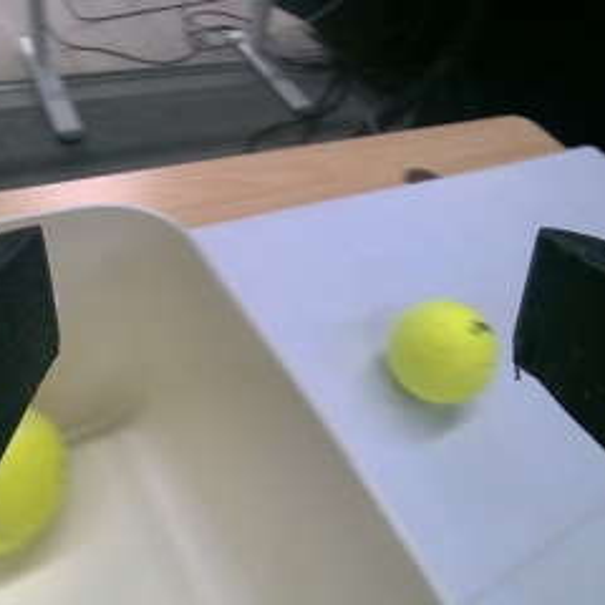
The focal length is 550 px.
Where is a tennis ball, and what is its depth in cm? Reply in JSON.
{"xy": [442, 341], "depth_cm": 31.9}
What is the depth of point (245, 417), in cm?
20.7
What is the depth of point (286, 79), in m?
1.909
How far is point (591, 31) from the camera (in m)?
1.291
